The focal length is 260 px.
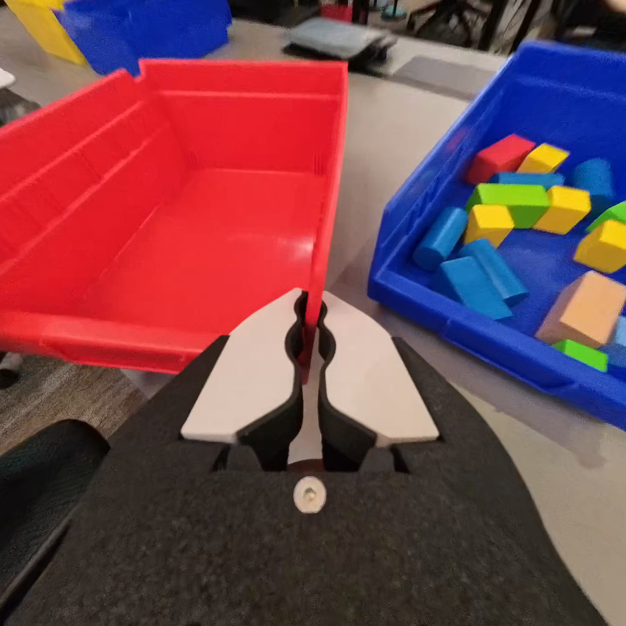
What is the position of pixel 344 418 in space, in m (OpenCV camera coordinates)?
(0.008, 0.027, 0.067)

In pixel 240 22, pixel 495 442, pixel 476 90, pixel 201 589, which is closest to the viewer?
pixel 201 589

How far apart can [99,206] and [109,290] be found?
72mm

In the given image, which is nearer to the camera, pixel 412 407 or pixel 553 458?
pixel 412 407

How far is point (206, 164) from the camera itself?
0.327 m

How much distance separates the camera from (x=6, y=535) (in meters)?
0.165

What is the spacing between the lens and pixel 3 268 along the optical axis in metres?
0.166

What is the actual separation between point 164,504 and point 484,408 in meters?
0.219

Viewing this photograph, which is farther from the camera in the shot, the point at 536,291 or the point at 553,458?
the point at 536,291

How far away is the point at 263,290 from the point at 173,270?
0.286 feet

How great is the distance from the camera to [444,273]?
22.2 centimetres

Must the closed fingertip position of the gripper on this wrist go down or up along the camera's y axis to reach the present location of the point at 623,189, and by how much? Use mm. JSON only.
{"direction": "up", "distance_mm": 124}

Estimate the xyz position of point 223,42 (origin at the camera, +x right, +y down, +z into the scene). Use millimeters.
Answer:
(-215, -647, 629)

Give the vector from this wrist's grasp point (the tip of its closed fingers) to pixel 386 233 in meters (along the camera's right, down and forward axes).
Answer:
(0.049, -0.042, 0.029)

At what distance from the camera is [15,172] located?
0.560 ft

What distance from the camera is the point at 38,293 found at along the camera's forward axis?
186 mm

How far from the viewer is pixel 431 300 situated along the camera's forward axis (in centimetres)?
18.7

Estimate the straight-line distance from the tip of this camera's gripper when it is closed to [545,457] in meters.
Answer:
0.197

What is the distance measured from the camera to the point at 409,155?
350 millimetres

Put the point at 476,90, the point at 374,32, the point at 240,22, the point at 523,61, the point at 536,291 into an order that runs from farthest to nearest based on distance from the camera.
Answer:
the point at 240,22 > the point at 374,32 > the point at 476,90 > the point at 523,61 > the point at 536,291

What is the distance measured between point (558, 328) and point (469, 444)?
0.667 ft

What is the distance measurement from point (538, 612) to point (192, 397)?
76mm

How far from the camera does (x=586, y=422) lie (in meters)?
0.189

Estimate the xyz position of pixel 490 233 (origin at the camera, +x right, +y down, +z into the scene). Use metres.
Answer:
(0.165, -0.074, 0.245)

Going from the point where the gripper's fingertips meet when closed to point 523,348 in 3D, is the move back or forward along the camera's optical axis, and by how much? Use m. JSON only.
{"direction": "forward", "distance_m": 0.023}

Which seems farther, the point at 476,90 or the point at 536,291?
the point at 476,90

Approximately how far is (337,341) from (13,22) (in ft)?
5.087
